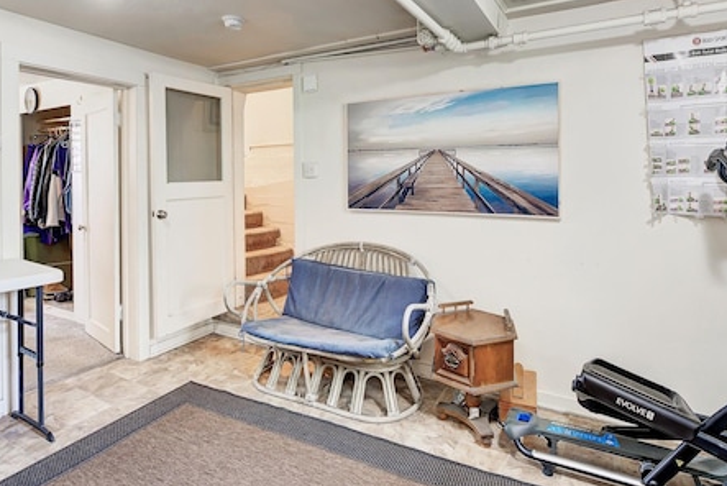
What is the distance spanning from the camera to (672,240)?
230 centimetres

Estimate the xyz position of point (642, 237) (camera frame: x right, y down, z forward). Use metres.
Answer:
(1.45, -0.04, 2.36)

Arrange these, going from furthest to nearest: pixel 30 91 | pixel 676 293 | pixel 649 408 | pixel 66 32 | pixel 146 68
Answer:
1. pixel 30 91
2. pixel 146 68
3. pixel 66 32
4. pixel 676 293
5. pixel 649 408

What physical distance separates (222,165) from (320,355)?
203cm

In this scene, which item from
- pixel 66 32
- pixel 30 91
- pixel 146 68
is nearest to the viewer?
pixel 66 32

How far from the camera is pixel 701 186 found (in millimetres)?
2181

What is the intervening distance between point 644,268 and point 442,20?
1.66 meters

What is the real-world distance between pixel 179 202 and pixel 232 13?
5.09 feet

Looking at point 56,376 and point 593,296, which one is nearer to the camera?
point 593,296

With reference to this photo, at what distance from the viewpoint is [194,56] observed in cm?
337

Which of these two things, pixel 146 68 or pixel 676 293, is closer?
pixel 676 293

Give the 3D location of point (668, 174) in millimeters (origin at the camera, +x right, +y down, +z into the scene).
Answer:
(1527, -347, 2242)

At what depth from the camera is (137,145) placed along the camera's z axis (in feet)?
10.6

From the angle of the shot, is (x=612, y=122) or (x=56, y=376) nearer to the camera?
(x=612, y=122)

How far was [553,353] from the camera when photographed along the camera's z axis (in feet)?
8.71

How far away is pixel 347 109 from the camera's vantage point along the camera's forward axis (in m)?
3.16

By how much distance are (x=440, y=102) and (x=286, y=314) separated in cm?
176

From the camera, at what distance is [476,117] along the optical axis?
2.69 m

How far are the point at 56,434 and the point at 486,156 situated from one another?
2.79m

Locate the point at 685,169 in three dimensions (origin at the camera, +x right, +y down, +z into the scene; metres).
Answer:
(1.58, -0.37, 2.21)

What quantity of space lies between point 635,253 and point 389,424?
62.7 inches

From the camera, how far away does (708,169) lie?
6.49ft

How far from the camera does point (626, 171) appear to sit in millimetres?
2355
